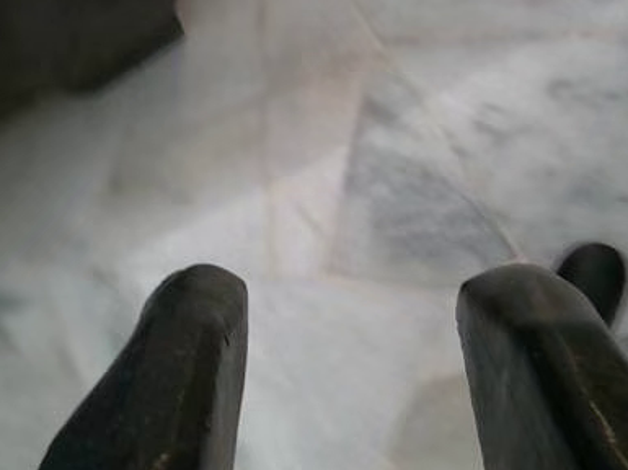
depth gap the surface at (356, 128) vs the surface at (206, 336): 59 centimetres
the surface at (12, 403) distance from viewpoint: 76 centimetres
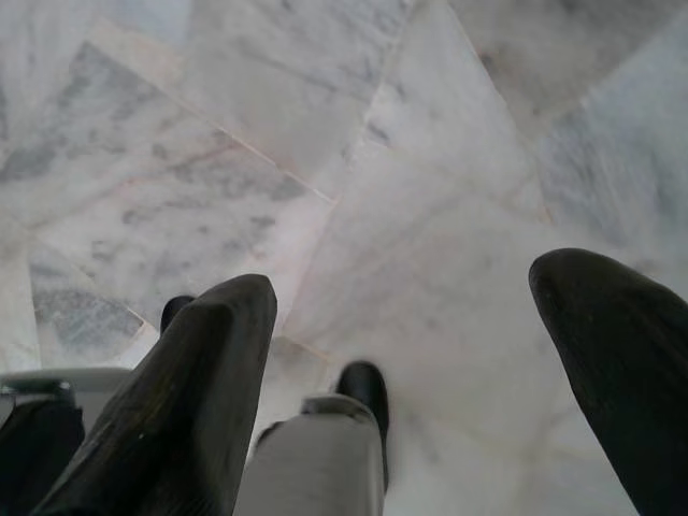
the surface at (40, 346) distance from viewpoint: 69 centimetres
